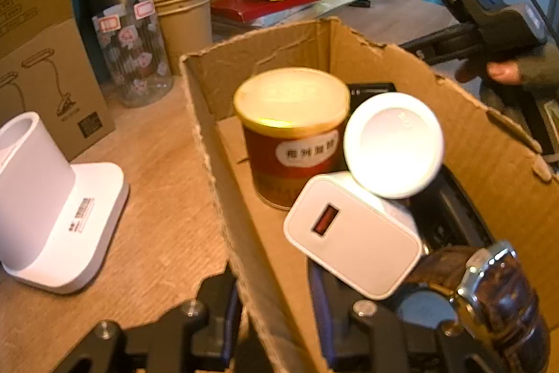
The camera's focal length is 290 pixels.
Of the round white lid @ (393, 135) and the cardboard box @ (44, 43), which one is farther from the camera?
The cardboard box
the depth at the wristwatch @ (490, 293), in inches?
2.2 inches
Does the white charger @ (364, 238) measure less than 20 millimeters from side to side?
No
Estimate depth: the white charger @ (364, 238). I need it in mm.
92 millimeters
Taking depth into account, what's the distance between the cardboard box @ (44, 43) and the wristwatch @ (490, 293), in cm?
29.1 centimeters
